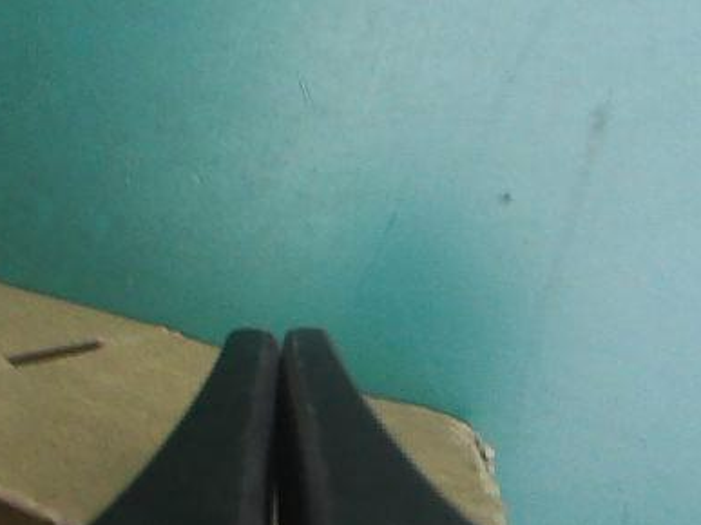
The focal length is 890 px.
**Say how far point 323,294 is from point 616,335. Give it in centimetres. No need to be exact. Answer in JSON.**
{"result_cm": 9}

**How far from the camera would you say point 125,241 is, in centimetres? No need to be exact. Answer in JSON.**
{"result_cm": 31}

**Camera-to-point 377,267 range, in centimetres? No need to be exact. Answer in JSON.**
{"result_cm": 30}

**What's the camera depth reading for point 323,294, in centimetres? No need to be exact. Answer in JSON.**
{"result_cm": 30}

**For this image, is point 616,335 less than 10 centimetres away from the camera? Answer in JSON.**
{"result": false}

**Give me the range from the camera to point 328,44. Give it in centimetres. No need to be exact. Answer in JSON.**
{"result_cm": 30}

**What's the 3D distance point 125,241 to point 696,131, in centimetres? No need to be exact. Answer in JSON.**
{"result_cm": 19}

